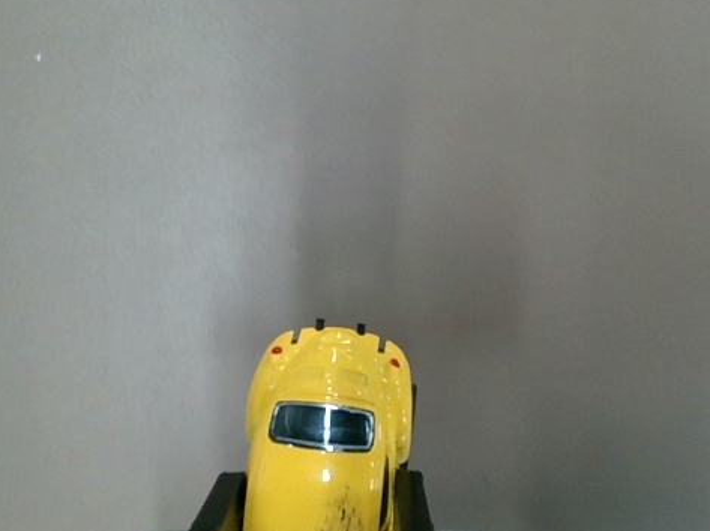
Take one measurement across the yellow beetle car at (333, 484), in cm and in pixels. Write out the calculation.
Real span ≈ 3.6 cm
Endpoints: (247, 477), (392, 489)
Apparent span = √((392 − 247)² + (489 − 477)²) = 145 px
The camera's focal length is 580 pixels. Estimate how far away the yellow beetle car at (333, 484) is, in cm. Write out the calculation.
Distance from the camera = focal length × real span / apparent span = 580 × 3.6 / 145 = 14.4 cm
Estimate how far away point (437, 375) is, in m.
0.279
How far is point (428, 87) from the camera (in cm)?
27.0
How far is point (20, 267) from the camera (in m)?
0.257
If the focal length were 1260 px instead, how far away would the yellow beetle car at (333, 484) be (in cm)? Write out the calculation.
Distance from the camera = focal length × real span / apparent span = 1260 × 3.6 / 145 = 31.3 cm
